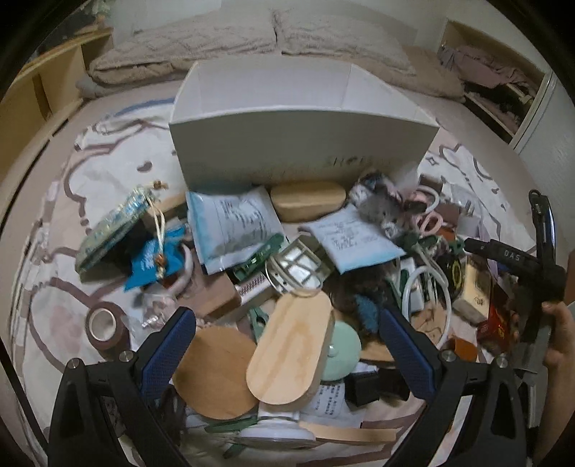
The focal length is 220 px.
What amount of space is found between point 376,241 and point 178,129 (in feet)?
0.633

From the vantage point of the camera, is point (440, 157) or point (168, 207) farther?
point (440, 157)

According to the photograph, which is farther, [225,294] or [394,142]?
[394,142]

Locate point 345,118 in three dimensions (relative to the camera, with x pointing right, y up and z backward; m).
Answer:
(0.056, 0.120, -0.177)

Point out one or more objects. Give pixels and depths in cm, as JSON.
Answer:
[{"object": "oval wooden board", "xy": [291, 348], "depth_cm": 12.7}, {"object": "white cardboard box", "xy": [298, 144], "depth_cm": 19.6}]

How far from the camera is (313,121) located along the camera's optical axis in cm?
17.5

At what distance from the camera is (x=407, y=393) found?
13.3 centimetres

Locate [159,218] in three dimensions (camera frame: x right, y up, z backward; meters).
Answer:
(-0.114, 0.025, -0.176)

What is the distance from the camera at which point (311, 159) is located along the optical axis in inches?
8.56

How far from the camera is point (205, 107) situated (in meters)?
0.345

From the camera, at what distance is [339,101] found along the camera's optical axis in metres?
0.397

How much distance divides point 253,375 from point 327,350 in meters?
0.053

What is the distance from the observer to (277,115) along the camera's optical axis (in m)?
0.163

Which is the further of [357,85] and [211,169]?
[357,85]

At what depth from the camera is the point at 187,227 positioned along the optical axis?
20.0cm

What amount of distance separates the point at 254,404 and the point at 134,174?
324 millimetres

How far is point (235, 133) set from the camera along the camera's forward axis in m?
0.170

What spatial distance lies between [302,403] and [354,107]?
47.9cm
